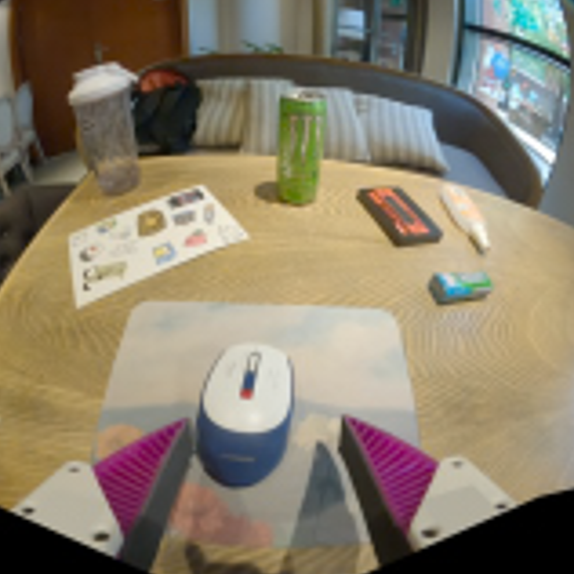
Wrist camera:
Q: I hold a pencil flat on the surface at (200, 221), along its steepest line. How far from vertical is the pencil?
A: 89°
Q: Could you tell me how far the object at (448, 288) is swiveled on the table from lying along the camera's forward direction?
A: 82°
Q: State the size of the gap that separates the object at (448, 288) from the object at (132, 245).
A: 22.1 centimetres
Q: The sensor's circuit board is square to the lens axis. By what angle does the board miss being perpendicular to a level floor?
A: 48°
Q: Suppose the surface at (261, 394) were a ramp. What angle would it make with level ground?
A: 20°
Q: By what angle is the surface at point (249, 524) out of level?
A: 1°
